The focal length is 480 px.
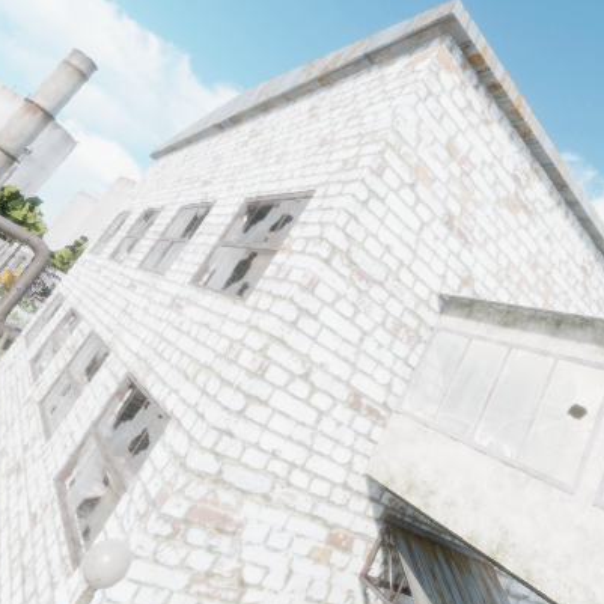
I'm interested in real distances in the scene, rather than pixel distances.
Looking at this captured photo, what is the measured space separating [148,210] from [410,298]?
12.5 metres

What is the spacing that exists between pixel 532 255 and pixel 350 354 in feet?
15.1

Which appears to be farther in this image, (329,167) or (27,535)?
(27,535)

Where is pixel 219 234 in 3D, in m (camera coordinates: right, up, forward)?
(-1.63, 1.43, 10.06)

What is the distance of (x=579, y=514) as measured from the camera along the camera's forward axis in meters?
4.91

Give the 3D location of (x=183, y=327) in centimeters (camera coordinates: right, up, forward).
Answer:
(-197, -39, 865)

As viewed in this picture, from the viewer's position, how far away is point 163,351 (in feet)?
28.6

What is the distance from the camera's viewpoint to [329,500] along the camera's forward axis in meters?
7.20

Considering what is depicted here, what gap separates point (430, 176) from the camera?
7.38m

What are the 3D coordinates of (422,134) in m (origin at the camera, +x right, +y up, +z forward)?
(1.90, 2.64, 7.19)

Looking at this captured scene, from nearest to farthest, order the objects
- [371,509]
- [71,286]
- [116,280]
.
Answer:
[371,509], [116,280], [71,286]

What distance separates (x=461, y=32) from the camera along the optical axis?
7.03 metres

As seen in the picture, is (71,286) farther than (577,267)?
Yes

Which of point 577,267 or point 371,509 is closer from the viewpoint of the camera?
point 371,509

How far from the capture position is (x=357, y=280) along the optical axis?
22.8 ft

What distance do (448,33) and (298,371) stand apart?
228 inches

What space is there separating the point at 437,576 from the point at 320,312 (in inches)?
179

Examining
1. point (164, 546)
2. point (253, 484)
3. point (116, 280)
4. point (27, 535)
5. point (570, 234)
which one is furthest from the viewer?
point (116, 280)

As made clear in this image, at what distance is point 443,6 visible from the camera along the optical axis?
282 inches

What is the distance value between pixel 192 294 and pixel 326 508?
4408 mm

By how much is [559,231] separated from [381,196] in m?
4.79

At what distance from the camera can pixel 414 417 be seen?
23.7 ft

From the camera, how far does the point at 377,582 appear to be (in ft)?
25.5
